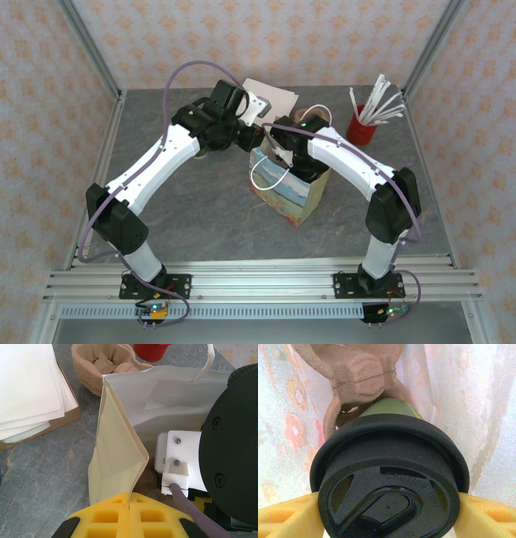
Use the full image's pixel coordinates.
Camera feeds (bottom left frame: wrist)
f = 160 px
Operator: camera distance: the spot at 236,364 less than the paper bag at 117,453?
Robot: no
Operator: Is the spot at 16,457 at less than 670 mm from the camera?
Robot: yes
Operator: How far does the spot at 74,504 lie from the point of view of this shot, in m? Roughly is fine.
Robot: 0.31
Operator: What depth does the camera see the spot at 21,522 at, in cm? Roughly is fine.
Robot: 28
